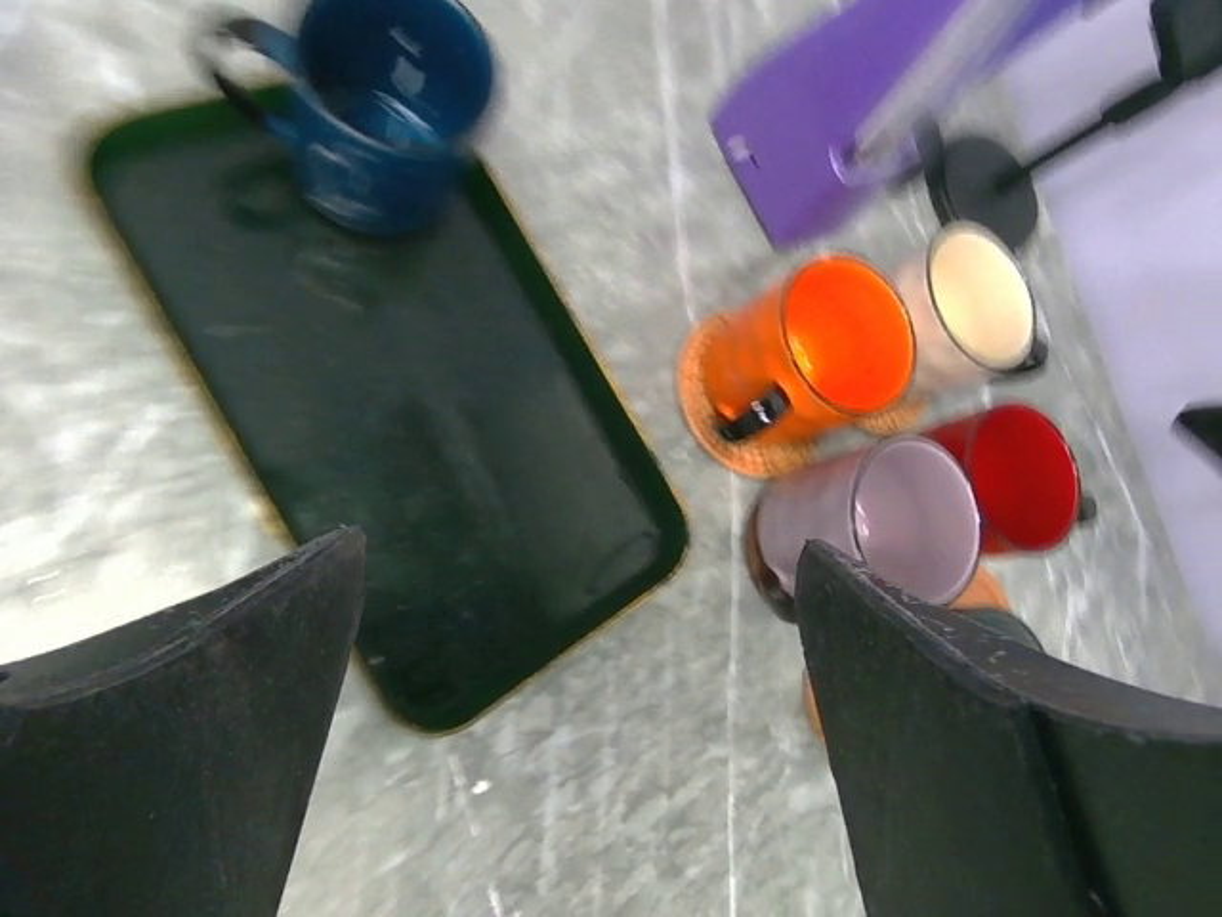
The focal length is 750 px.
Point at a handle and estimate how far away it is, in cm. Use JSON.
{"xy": [766, 409], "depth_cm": 36.5}
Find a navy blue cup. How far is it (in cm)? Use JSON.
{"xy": [392, 75], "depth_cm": 36.5}
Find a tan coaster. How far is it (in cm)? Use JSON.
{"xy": [753, 459], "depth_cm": 44.9}
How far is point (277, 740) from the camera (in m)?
0.111
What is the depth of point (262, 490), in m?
0.337
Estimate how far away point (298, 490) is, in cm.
34.6
